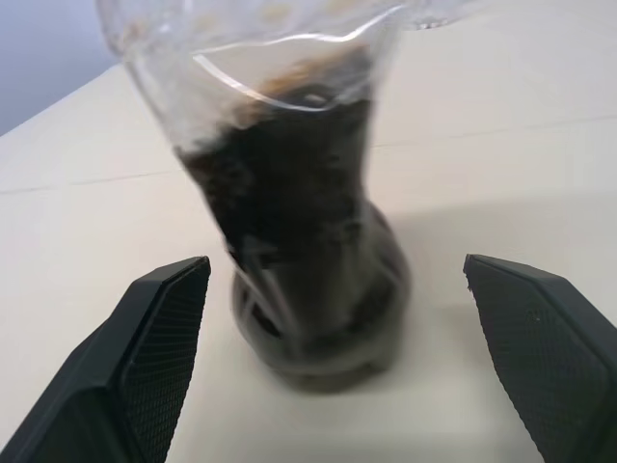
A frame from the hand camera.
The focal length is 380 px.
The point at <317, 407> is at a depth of 10.4 centimetres.
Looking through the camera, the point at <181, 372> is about 7.9 centimetres away.
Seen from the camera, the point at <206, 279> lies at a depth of 9.6 centimetres.
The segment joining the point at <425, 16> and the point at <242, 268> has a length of 39.7 centimetres.
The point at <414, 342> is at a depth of 11.3 centimetres.
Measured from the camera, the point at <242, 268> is 8.3 centimetres away.
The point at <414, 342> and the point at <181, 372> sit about 6.7 centimetres from each other.
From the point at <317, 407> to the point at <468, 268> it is 5.5 centimetres.
